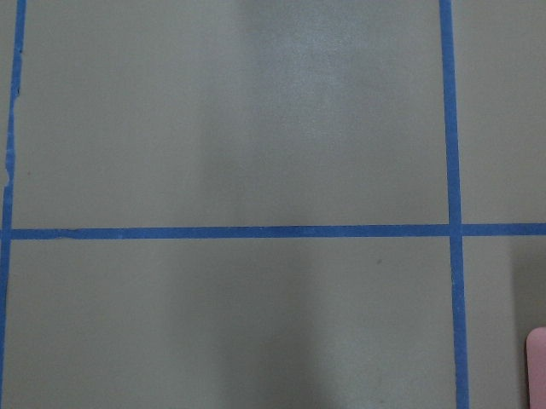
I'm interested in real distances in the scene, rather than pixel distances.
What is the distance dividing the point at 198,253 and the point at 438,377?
223 mm

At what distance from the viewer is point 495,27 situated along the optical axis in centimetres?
33.7

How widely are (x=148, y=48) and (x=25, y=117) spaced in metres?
0.135

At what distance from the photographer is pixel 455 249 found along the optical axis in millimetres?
325

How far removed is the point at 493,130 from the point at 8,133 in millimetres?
440

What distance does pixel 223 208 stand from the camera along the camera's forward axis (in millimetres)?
348

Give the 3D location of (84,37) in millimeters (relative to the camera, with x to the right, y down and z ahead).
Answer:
(-180, -158, 375)

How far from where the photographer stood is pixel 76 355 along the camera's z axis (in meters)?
0.349

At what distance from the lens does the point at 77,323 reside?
1.154 feet

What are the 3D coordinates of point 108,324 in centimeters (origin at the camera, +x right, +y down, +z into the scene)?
(-14.6, 10.7, 34.9)

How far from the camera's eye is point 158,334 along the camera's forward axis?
0.344m

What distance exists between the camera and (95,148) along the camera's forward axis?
364 millimetres

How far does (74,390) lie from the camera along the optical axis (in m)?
0.346

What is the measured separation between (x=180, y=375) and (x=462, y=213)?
0.275 meters

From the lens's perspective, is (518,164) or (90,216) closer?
(518,164)

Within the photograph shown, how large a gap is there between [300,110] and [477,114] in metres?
0.149

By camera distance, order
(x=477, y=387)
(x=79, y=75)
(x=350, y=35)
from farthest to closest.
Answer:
(x=79, y=75) > (x=350, y=35) > (x=477, y=387)

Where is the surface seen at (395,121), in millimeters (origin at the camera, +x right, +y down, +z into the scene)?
(104, -70, 339)

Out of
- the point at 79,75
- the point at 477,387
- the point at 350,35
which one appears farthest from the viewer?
the point at 79,75

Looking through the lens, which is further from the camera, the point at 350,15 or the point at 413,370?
the point at 350,15

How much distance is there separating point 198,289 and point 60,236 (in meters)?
0.137

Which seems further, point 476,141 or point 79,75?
point 79,75

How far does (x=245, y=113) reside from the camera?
35.3 centimetres
